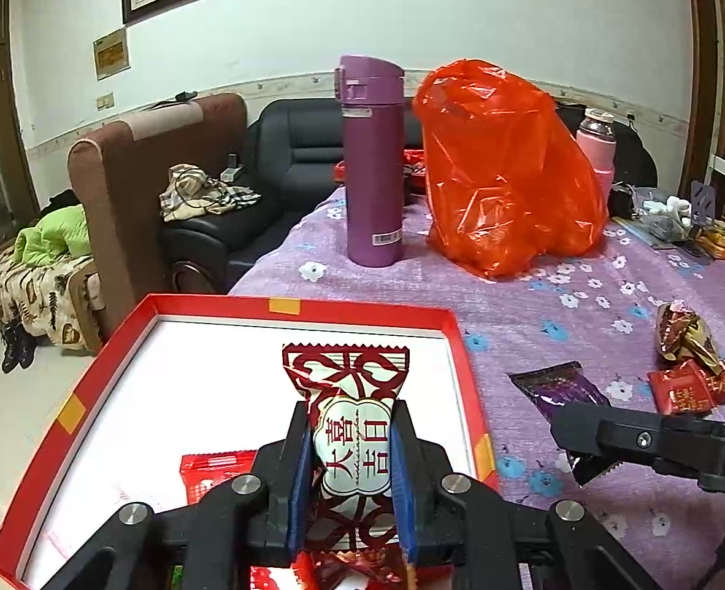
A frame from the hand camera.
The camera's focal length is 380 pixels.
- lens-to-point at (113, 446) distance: 0.19m
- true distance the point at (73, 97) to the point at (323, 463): 2.96m
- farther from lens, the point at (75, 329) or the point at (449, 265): The point at (75, 329)
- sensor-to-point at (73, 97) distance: 1.77m
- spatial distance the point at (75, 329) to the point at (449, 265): 1.61m
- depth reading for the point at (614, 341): 0.30m
